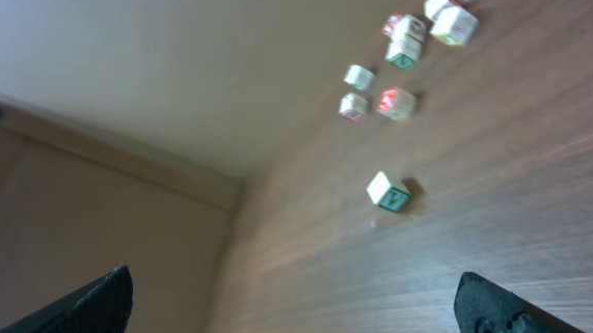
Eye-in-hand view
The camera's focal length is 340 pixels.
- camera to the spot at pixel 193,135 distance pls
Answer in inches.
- about 39 inches
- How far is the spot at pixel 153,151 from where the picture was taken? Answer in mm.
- about 1078 millimeters
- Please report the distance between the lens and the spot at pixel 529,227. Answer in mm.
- about 243 millimeters
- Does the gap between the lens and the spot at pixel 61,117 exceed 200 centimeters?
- nope
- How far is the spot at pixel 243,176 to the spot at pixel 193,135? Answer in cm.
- about 24 centimeters
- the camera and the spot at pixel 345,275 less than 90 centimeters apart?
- yep
